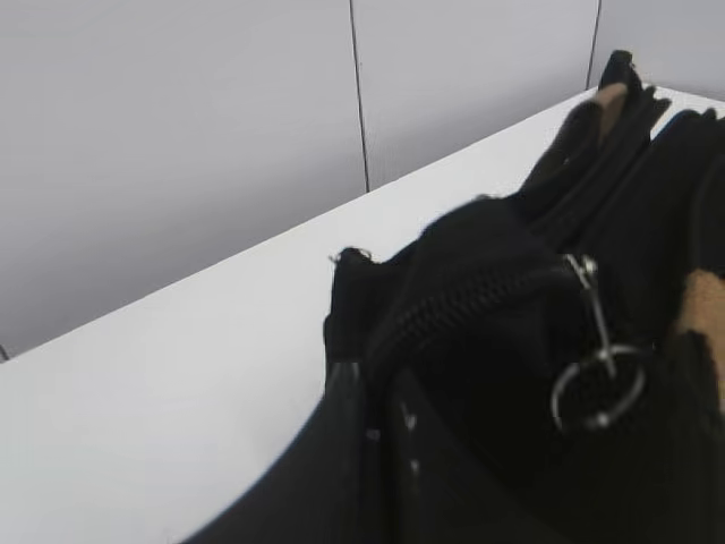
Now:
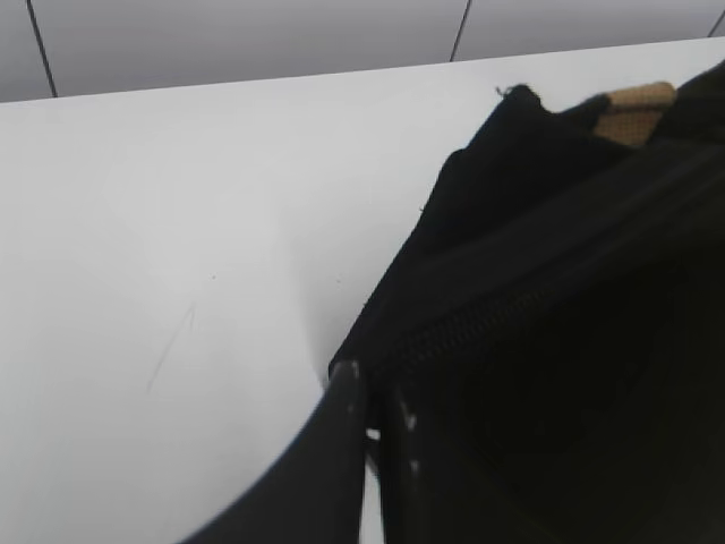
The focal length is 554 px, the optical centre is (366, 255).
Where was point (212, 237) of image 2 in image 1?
[166, 451]
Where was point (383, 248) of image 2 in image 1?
hidden
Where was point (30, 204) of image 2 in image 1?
out of view
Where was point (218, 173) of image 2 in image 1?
[160, 383]
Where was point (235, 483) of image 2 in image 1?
out of view
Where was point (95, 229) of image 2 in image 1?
[48, 487]
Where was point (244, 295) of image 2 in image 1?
[210, 502]
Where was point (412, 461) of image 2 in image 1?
on the gripper
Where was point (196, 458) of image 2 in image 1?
out of view
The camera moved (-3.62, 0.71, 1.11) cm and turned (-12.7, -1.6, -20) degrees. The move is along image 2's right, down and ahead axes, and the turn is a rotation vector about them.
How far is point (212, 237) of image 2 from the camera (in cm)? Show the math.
Same point in image 1: (166, 451)
Lens distortion: small
Without the rotation = (166, 451) rotated by (12.7, 1.6, 20) degrees = (159, 250)
Parallax in x = 159 − 212 = -53 px
Pixels from centre = 159 − 366 = -207 px
Depth = (focal length × move right − pixels from centre × move ahead) ÷ parallax = (554 × (-3.62) − (-207) × 1.11) ÷ (-53) = (-2005.48 − (-229.77)) ÷ (-53) = -1775.71 ÷ (-53) = 33.5 cm
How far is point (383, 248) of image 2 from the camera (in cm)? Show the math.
Same point in image 1: hidden, so can't triangulate
Estimated depth ≈ 36.5 cm
